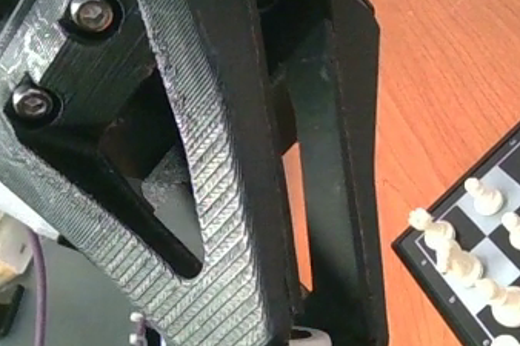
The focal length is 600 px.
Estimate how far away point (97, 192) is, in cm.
9.9
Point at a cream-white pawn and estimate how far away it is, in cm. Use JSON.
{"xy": [511, 303], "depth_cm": 28.8}
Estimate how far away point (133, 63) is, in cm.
10.8
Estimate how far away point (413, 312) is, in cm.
35.2
